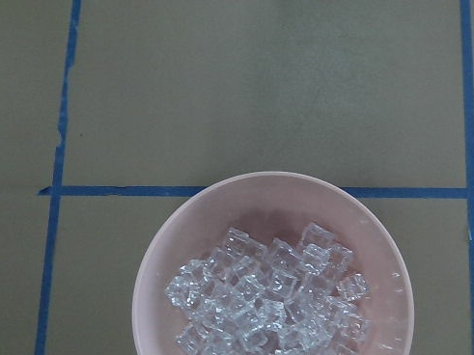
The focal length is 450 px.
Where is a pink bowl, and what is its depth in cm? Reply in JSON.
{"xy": [269, 204], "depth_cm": 37.4}
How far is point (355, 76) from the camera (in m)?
0.44
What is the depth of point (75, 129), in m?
0.45
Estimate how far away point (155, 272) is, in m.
0.35
